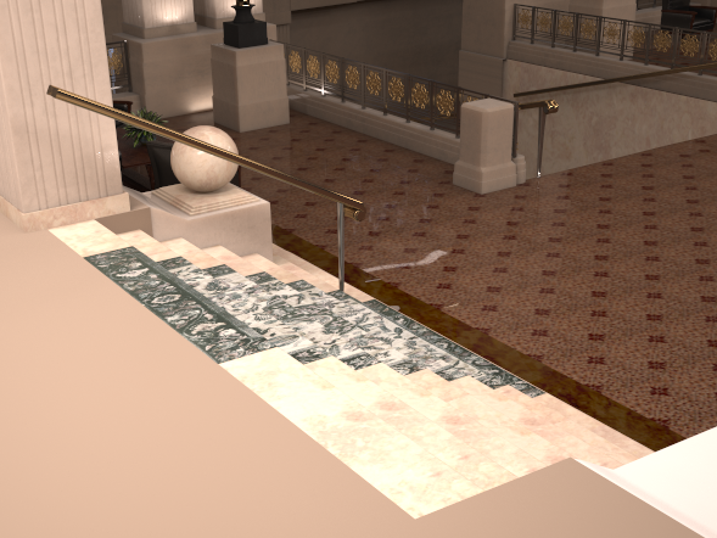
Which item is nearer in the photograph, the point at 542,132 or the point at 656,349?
the point at 656,349

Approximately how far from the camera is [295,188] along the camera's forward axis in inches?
433

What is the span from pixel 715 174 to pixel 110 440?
27.0ft

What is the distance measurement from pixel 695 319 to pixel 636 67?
25.7 feet

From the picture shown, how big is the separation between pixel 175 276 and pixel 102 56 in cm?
170

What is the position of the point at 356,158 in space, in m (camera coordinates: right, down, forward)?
(-0.04, -1.20, 11.96)

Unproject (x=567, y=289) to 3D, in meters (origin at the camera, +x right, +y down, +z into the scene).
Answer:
(1.60, 0.16, 8.39)

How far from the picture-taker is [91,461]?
14.0 ft

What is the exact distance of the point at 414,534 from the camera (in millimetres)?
3778

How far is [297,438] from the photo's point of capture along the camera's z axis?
14.5 feet

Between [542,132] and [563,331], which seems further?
[542,132]

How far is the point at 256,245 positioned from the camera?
313 inches

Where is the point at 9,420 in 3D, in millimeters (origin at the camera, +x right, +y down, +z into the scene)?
(-1535, 662, 4588)

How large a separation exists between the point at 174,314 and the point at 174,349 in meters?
0.44

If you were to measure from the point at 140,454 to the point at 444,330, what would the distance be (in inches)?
147

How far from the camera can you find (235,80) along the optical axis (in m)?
13.0

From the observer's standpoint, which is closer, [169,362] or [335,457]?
[335,457]

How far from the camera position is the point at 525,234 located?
9.57 metres

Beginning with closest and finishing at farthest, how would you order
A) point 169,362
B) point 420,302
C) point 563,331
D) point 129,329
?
point 169,362 < point 129,329 < point 563,331 < point 420,302

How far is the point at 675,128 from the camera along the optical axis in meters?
14.5

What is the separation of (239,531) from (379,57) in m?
21.5

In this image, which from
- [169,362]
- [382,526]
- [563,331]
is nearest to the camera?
[382,526]

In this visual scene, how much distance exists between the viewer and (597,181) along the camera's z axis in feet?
35.9
